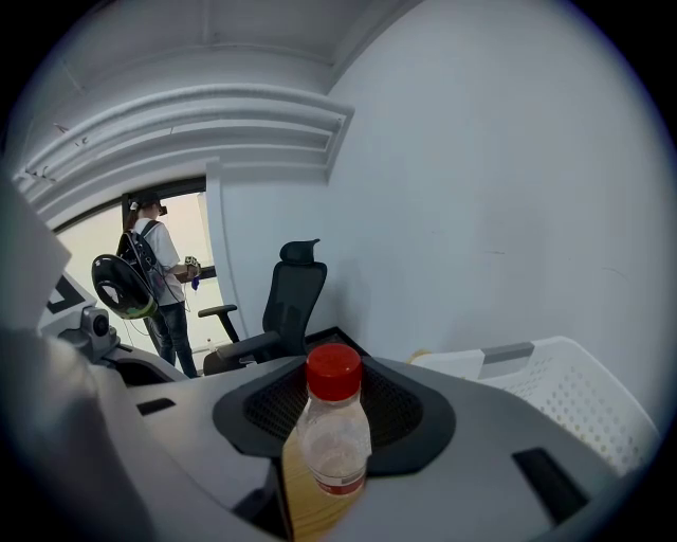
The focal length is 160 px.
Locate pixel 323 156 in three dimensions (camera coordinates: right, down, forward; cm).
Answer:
(-10.0, -121.9, 136.8)

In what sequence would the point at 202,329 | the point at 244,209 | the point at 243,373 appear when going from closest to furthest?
the point at 243,373
the point at 244,209
the point at 202,329

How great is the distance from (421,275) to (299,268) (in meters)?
0.728

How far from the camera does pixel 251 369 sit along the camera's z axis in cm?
7.6

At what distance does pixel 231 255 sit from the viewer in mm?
1201

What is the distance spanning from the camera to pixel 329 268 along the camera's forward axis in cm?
163.8

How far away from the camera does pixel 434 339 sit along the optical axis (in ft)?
2.443

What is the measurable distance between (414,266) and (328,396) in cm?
84.4

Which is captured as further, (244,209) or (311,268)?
(244,209)

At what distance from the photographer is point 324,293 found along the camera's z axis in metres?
1.676

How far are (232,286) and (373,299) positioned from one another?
1.168 metres

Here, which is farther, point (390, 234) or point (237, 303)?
point (237, 303)

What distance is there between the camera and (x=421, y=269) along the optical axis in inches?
30.05

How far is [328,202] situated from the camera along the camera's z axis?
147.2 centimetres

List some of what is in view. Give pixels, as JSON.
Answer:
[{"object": "white basket", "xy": [577, 397]}, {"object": "backpack", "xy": [149, 276]}, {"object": "clear plastic bottle", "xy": [333, 439]}]

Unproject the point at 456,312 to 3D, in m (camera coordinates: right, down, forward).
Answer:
(0.563, 0.156, 0.620)

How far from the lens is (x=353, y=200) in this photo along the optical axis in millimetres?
1137

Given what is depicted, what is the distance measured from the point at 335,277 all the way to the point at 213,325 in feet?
4.685
